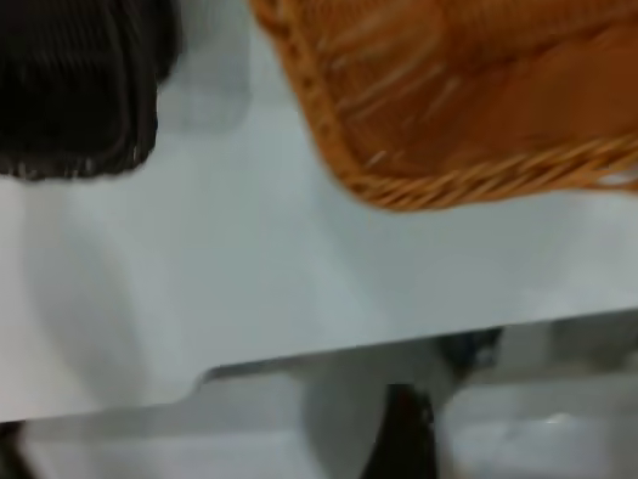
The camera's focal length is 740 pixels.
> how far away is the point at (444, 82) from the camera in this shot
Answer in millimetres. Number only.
346
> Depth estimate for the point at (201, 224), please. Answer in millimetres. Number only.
493
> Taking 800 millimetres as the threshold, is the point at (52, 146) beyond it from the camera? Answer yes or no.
no
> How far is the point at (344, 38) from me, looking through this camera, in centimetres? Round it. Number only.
32
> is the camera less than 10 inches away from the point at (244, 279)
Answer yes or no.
no
